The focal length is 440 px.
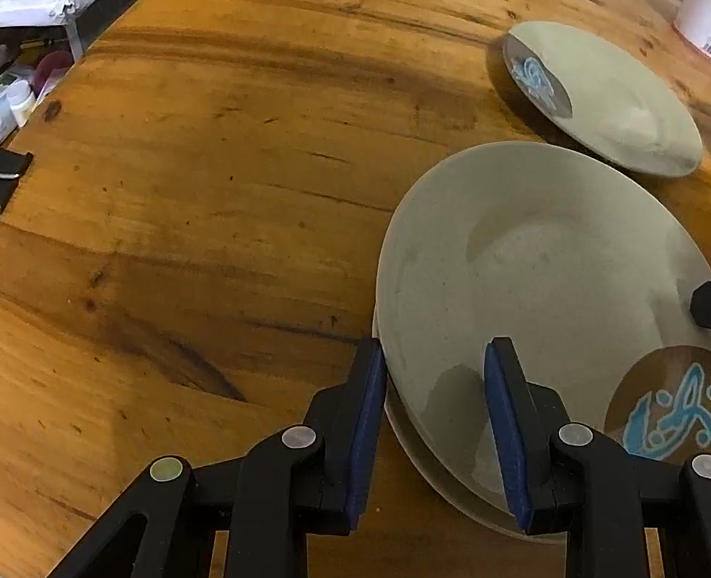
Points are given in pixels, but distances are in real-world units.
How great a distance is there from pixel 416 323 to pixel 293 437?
5.8 centimetres

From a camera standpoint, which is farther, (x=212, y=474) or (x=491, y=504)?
(x=491, y=504)

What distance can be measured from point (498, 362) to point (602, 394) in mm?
59

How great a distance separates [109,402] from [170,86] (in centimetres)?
15.9

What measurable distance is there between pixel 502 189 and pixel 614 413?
0.306ft

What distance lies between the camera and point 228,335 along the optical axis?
0.502 feet

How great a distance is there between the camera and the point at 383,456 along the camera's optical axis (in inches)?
5.51

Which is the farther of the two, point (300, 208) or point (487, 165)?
point (300, 208)

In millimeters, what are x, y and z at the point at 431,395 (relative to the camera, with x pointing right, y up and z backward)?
(20, -30, -120)

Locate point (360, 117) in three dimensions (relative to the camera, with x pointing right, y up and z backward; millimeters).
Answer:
(1, 84, -206)

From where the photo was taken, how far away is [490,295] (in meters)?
0.144

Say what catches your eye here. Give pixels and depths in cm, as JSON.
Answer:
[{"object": "round wooden table", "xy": [203, 158], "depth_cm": 18.5}, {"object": "grey-green plate", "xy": [549, 275], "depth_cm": 15.2}]

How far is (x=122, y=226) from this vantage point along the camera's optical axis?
0.166m

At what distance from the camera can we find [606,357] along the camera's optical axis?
0.140 metres

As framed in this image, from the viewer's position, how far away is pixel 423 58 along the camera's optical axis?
236 mm

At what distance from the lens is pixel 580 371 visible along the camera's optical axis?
13.7 centimetres

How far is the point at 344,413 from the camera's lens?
91 mm

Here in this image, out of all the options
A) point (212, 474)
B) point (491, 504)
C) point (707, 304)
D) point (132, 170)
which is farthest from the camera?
point (132, 170)
